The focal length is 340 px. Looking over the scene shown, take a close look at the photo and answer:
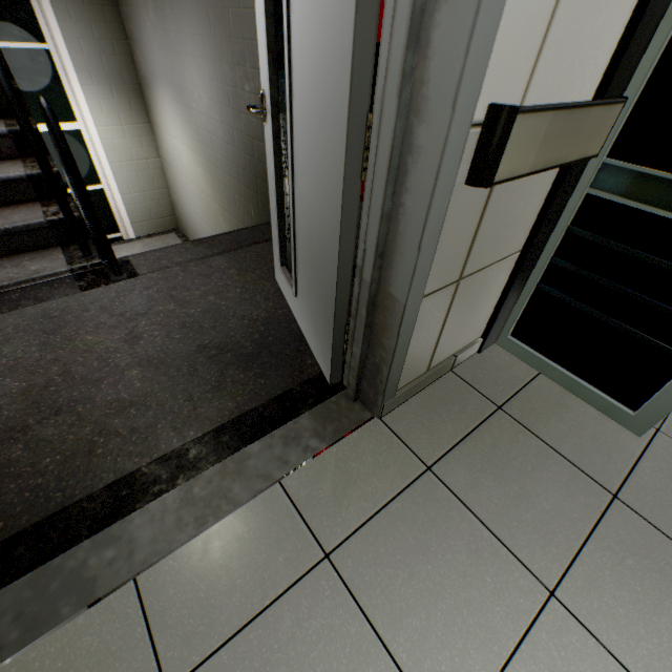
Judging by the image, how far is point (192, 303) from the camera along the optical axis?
6.60ft

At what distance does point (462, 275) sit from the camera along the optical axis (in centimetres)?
123

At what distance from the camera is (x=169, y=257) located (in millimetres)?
2387

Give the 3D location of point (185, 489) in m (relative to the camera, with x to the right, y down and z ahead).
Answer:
(-0.54, 0.56, 1.21)

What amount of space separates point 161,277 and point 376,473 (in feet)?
5.98

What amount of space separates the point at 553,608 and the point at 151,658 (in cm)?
116

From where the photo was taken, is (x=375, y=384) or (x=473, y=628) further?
(x=375, y=384)

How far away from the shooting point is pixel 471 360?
179 cm

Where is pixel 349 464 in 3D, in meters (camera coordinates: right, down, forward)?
(0.05, 0.51, 1.32)

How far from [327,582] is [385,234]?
1.08 metres

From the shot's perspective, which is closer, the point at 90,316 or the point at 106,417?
the point at 106,417

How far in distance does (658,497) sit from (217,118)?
431 centimetres

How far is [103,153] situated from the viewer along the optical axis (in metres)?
5.21

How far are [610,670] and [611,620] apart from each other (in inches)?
5.0

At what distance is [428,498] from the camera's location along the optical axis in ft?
4.08

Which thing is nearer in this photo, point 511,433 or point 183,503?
point 183,503

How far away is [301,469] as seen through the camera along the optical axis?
1.29 metres

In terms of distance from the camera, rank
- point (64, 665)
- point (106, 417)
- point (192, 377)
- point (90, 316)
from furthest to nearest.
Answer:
1. point (90, 316)
2. point (192, 377)
3. point (106, 417)
4. point (64, 665)

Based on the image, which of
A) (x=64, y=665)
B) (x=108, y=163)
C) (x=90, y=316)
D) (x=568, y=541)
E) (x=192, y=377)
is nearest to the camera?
(x=64, y=665)

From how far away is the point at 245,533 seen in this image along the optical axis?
3.67 feet

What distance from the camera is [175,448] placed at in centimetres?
133

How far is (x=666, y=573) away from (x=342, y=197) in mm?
1606

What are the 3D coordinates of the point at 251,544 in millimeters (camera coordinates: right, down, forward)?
(-276, 681, 1099)
